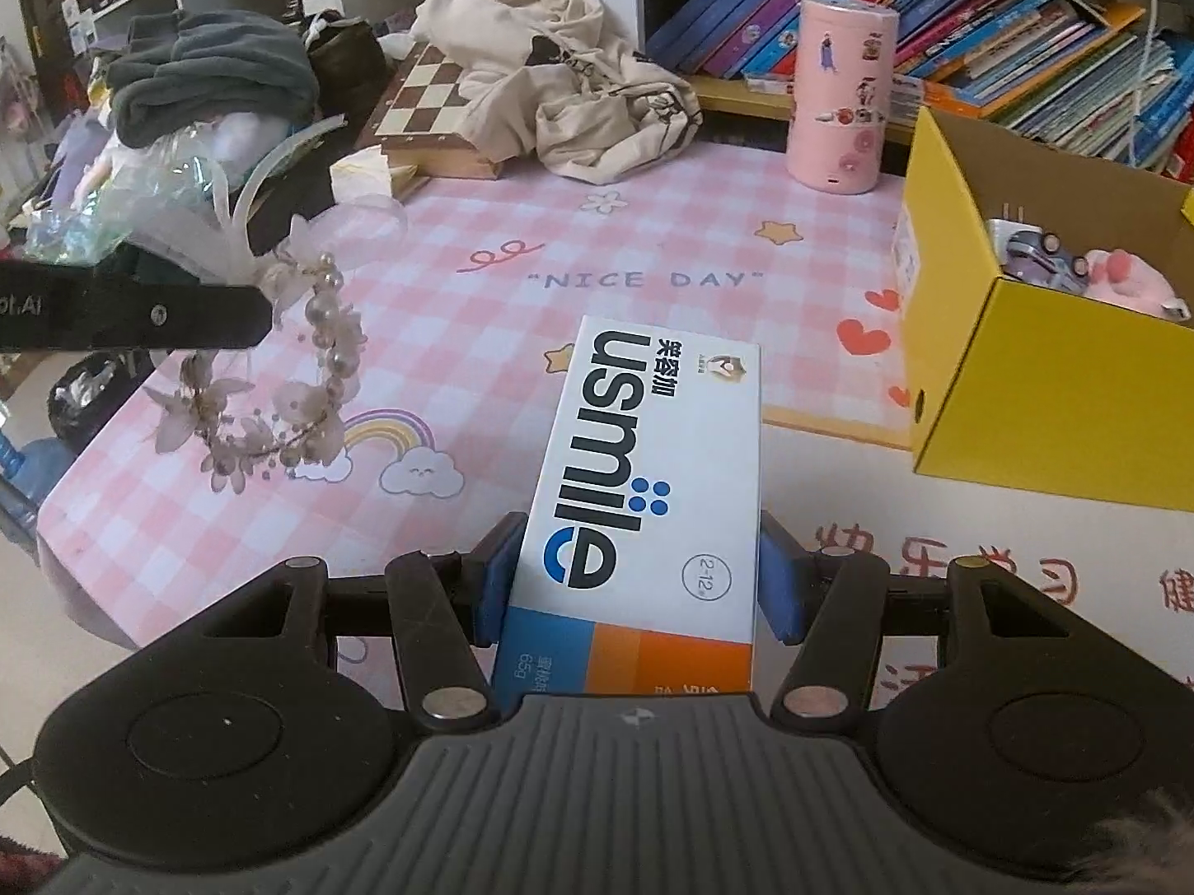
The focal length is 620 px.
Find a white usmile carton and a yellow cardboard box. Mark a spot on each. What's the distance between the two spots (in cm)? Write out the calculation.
White usmile carton: pixel (634, 589), depth ~ 11.4 cm
Yellow cardboard box: pixel (1036, 389), depth ~ 22.4 cm
Offset across the image ~ 17.8 cm
Depth offset = 22.4 - 11.4 = 11.0 cm
Straight-line distance = sqrt(offset across the image**2 + depth offset**2) = sqrt(17.8**2 + 11.0**2) = 20.9 cm
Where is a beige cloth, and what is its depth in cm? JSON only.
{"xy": [551, 80], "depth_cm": 48.5}
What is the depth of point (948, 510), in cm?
26.5
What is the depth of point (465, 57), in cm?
47.4
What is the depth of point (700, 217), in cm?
46.2
